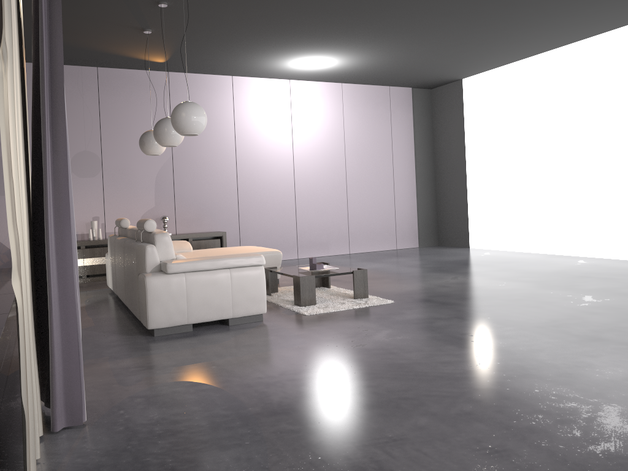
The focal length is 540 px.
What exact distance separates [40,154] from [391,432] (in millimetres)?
2111

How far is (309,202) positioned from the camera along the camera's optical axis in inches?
363

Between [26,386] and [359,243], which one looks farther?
[359,243]

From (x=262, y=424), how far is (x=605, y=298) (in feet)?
11.6

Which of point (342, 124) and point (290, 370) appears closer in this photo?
point (290, 370)

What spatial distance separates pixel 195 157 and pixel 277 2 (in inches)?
134

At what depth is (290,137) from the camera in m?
9.06

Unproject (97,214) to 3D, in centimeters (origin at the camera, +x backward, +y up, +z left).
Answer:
(-772, -8, 308)

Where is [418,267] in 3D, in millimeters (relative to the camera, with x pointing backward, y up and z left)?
(-7251, -788, -1396)

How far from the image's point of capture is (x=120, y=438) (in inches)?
87.3

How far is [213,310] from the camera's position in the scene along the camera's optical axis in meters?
4.13

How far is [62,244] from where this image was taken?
2302mm

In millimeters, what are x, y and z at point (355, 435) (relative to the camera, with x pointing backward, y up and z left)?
(-2149, -896, -164)

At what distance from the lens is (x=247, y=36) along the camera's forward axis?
21.8ft

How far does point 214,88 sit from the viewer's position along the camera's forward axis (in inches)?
335

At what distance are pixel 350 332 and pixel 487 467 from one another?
6.66ft

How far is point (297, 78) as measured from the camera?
8.98 m

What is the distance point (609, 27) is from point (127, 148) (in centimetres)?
673

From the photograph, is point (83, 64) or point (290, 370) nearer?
point (290, 370)

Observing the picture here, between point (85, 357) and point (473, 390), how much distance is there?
2.41 m

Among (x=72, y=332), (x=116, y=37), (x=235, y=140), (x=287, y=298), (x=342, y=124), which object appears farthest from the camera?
(x=342, y=124)

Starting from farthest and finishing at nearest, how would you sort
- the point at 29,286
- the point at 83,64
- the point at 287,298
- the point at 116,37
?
the point at 83,64 > the point at 116,37 > the point at 287,298 > the point at 29,286

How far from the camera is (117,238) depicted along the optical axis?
17.9 ft
